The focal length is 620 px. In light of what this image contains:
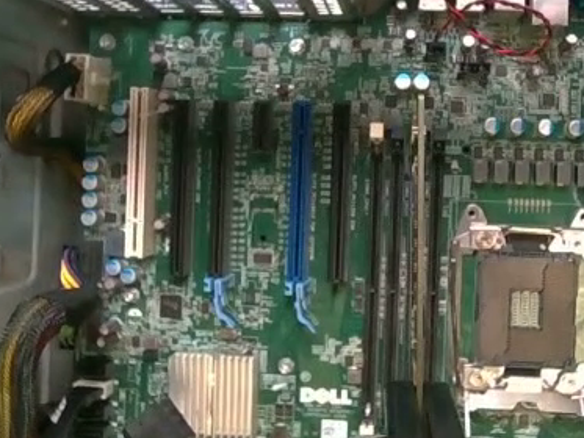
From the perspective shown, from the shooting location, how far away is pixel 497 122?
29.3 centimetres

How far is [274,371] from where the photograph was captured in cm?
33.0

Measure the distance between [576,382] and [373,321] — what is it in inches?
4.21

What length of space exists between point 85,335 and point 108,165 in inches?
3.44

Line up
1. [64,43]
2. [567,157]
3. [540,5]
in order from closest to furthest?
[540,5] < [567,157] < [64,43]

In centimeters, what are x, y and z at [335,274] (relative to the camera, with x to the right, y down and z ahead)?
(2.3, 2.8, 31.6)

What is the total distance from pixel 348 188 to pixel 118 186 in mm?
121

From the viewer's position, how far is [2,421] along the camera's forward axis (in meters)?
0.27

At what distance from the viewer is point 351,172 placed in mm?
315

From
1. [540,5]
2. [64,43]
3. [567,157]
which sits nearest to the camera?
[540,5]

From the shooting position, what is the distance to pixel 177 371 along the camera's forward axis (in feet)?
1.09

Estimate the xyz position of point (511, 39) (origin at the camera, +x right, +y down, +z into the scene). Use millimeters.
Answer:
(111, -91, 296)

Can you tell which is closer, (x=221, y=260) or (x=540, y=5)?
(x=540, y=5)

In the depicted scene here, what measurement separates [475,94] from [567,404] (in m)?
0.16

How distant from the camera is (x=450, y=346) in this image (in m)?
0.31

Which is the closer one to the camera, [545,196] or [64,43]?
[545,196]

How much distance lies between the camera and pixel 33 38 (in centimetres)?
30.2

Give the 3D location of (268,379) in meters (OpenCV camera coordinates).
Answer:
(-0.011, 0.083, 0.331)

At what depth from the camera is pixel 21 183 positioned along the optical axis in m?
0.30

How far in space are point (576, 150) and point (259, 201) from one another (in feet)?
0.54

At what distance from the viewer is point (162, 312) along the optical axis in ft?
1.10

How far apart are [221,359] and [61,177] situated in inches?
4.85

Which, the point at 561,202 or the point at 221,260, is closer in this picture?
the point at 561,202
